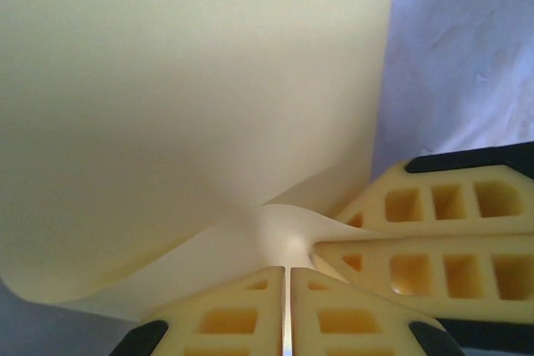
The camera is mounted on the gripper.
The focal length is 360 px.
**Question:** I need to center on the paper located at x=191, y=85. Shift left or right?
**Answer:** left

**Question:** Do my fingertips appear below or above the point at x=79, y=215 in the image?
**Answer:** below

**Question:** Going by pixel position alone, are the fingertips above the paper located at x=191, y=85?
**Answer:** no

